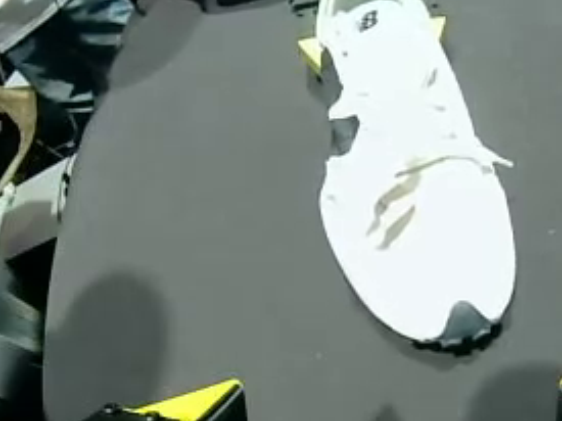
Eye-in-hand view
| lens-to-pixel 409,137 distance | 21.5 centimeters |
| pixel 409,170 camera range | 21.2 centimeters |
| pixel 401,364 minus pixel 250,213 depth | -10.0 centimeters |
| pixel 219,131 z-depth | 39.5 centimeters |
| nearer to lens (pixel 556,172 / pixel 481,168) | Pixel 481,168 |
